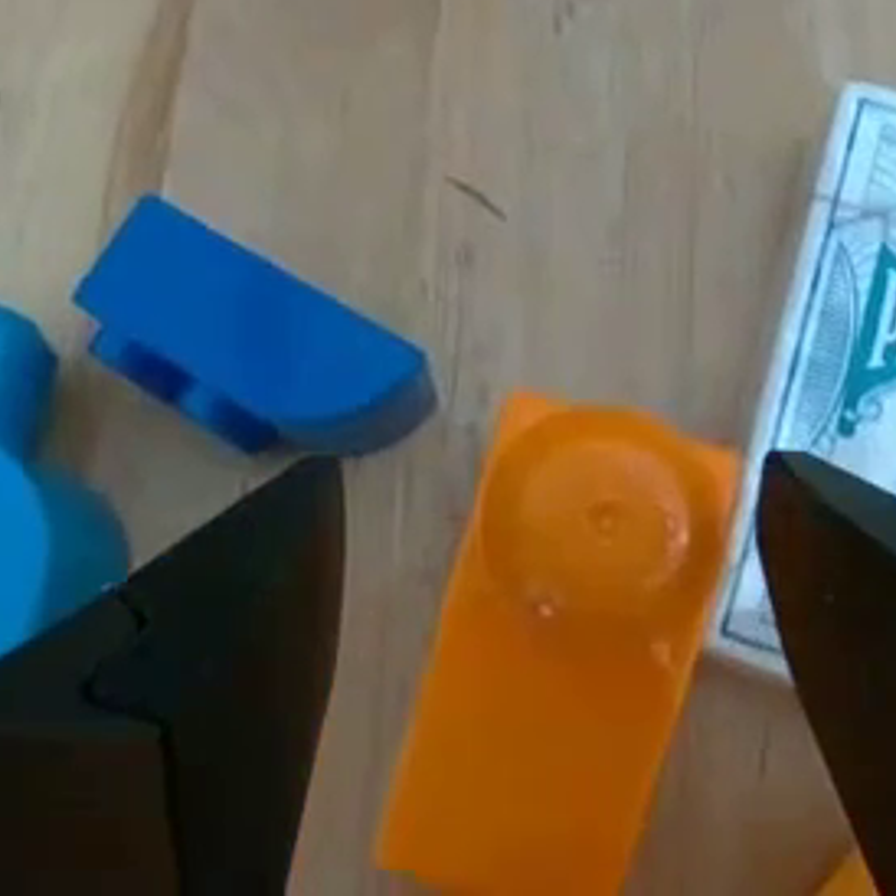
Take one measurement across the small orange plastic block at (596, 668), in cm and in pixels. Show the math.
Physical span ≈ 3.0 cm
Opposite edges: (438, 620), (685, 695)
Apparent span = √((685 - 438)² + (695 - 620)²) = 258 px
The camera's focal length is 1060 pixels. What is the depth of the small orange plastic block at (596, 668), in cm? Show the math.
Depth = focal length · physical span / apparent span = 1060 · 3.0 / 258 = 12.3 cm
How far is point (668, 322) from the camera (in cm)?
17.6
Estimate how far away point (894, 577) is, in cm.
7.8
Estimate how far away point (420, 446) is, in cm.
17.2
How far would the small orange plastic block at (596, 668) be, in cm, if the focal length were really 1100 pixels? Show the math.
Depth = focal length · physical span / apparent span = 1100 · 3.0 / 258 = 12.8 cm
